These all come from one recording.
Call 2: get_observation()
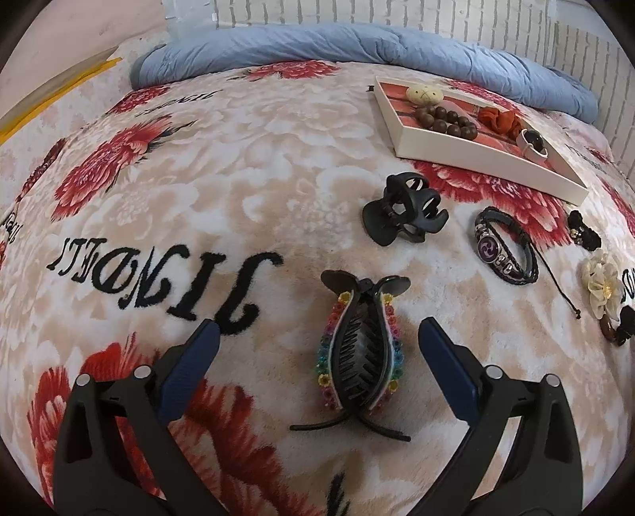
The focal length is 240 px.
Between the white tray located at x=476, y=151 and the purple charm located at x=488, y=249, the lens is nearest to the purple charm.
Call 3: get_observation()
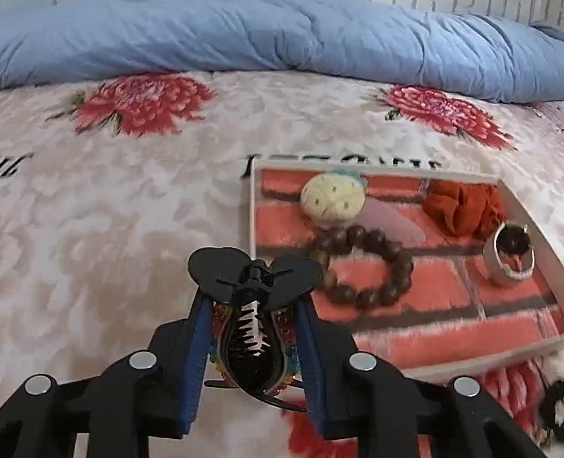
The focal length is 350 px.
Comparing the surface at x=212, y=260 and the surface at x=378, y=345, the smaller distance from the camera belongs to the surface at x=212, y=260.
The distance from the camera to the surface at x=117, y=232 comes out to 31 cm.
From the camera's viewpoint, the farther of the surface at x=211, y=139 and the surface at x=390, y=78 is the surface at x=390, y=78.
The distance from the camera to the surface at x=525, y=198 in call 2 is 20 cm.
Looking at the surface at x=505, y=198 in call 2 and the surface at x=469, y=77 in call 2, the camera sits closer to the surface at x=505, y=198 in call 2.
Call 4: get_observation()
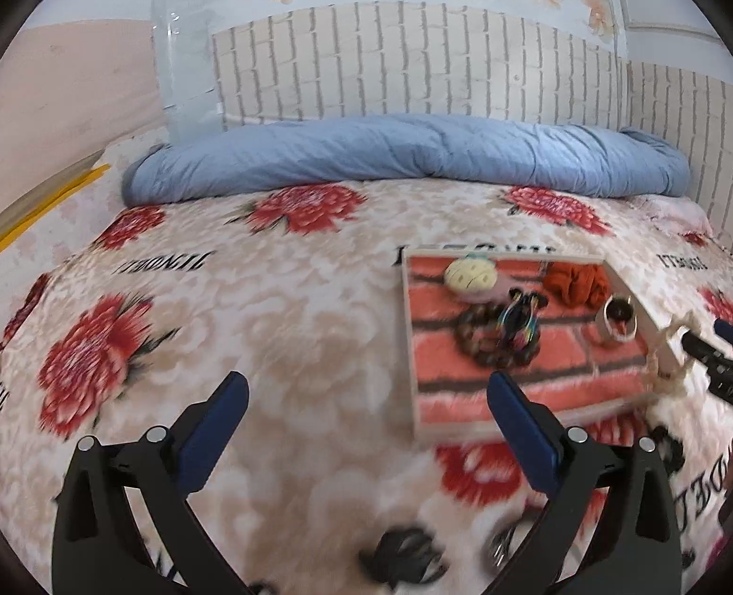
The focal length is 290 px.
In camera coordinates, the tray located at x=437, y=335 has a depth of 29 cm.
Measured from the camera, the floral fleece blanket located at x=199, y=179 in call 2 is 20 cm away.
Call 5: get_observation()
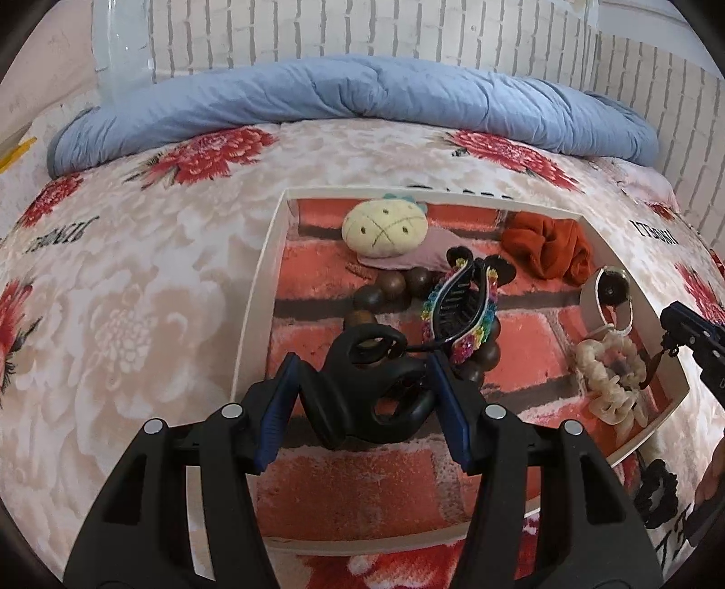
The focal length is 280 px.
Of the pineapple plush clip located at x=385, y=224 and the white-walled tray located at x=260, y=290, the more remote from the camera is the pineapple plush clip.
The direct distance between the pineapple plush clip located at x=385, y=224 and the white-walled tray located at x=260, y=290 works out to 9 cm.
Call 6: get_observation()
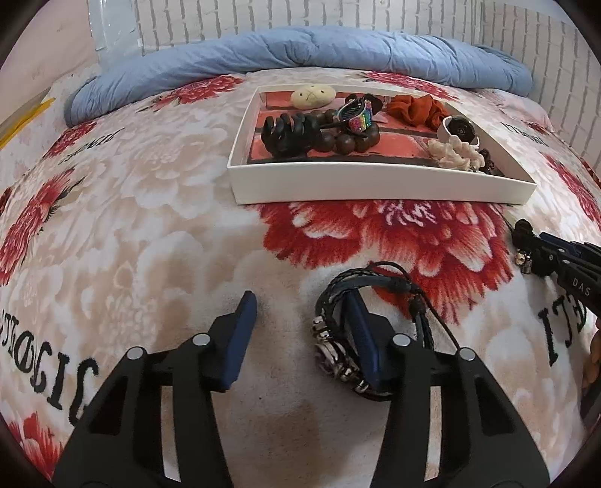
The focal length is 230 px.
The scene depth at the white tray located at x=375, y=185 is 16 cm.
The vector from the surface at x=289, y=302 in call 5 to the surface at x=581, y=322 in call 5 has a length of 23 cm.
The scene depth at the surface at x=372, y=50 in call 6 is 52 cm.
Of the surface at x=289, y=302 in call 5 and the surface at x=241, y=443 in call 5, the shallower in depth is the surface at x=241, y=443 in call 5.
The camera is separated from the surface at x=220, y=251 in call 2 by 15 cm.
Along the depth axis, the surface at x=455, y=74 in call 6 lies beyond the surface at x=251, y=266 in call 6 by 38 cm.
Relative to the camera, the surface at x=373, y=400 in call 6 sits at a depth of 9 cm.
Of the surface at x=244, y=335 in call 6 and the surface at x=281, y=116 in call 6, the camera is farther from the surface at x=281, y=116 in call 6.
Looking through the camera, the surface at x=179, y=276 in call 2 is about 14 cm away.
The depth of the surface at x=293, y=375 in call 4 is 26 cm.
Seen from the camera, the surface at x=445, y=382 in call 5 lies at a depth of 9 cm.
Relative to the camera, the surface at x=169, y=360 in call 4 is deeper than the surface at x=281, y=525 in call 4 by 12 cm.
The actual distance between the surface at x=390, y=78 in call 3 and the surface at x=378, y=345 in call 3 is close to 62 cm.
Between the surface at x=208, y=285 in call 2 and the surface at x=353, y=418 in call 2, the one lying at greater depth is the surface at x=208, y=285 in call 2.
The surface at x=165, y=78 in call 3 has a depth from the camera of 62 cm.
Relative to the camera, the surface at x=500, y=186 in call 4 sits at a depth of 66 cm.
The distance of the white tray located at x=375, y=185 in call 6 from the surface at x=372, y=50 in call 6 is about 67 cm.
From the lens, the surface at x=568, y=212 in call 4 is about 54 cm away.
